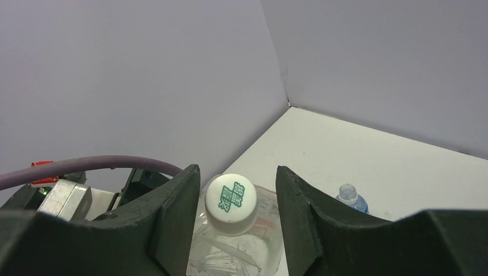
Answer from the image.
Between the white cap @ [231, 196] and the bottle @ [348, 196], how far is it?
Roughly 35.5cm
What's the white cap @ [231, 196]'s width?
Roughly 2.8cm
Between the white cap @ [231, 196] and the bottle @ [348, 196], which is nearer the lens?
The white cap
